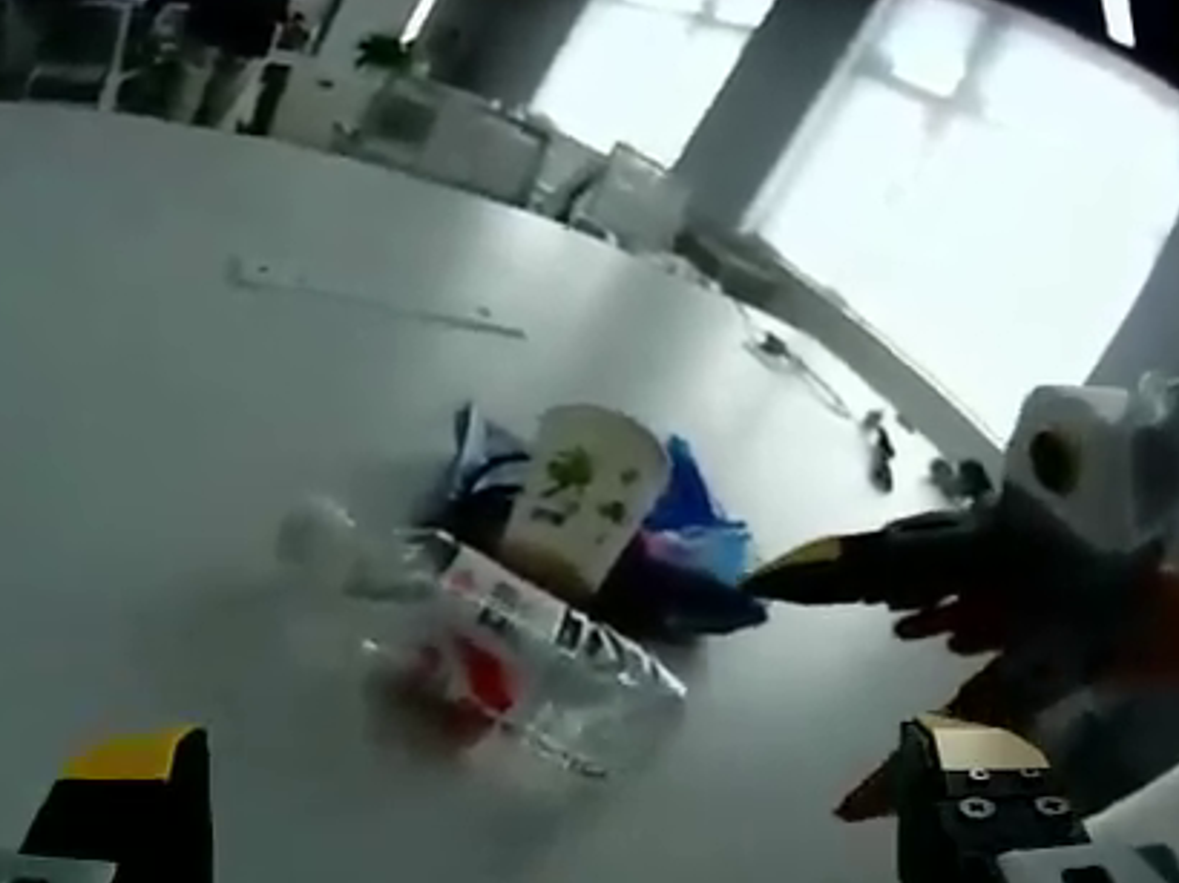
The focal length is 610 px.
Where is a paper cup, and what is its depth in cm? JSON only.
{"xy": [596, 478], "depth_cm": 28.8}
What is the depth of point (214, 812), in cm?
15.9
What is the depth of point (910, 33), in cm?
190.5
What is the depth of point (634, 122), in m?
3.335
